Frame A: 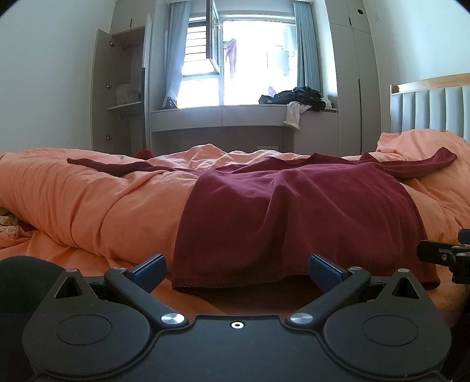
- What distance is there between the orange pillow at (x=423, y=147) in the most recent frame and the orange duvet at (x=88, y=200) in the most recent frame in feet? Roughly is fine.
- I'd say 4 ft.
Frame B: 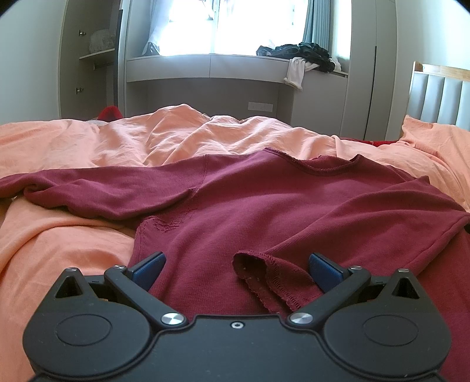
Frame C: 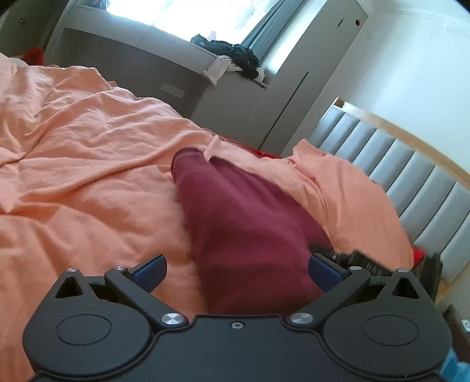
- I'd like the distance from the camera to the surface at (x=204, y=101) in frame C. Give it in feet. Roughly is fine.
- 5 ft.
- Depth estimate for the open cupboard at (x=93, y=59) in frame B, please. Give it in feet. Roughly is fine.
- Looks like 4 ft.
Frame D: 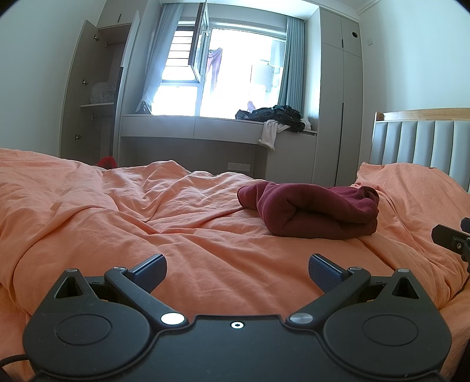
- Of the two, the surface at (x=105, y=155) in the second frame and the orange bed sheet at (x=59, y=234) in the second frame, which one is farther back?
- Looks like the surface at (x=105, y=155) in the second frame.
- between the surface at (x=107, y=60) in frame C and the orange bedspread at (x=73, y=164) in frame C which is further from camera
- The surface at (x=107, y=60) in frame C is further away.
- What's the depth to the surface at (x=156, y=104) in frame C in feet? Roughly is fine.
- Its depth is about 2 ft.
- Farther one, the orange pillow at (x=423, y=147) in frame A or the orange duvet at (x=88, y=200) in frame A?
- Probably the orange pillow.
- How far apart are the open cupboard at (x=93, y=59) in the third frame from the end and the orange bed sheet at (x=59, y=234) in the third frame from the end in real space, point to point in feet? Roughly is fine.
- That's roughly 7 ft.
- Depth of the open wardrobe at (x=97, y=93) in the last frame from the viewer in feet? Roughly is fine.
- 5 ft from the camera.
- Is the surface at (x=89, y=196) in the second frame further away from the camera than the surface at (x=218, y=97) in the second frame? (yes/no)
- No.
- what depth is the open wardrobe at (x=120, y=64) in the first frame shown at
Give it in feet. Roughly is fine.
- The camera is 6 ft from the open wardrobe at (x=120, y=64) in the first frame shown.
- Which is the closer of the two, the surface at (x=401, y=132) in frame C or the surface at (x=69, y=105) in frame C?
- Looks like the surface at (x=69, y=105) in frame C.
